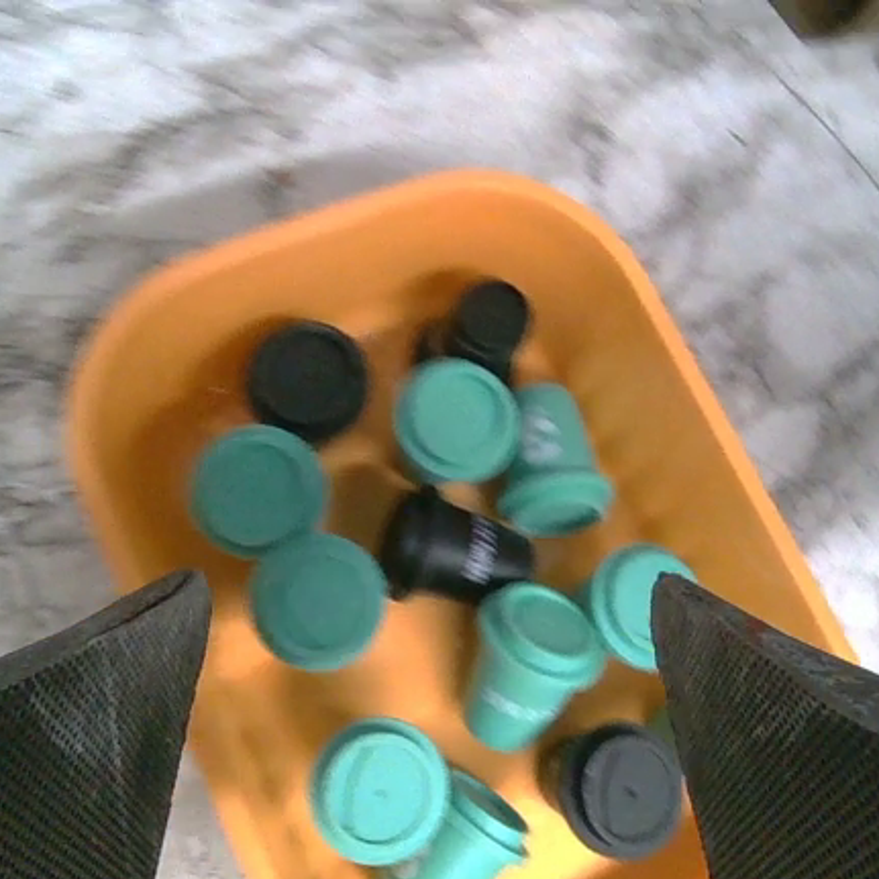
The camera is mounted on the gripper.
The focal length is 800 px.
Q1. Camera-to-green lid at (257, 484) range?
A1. 8.4 in

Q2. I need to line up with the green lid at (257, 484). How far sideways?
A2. 1.6 in left

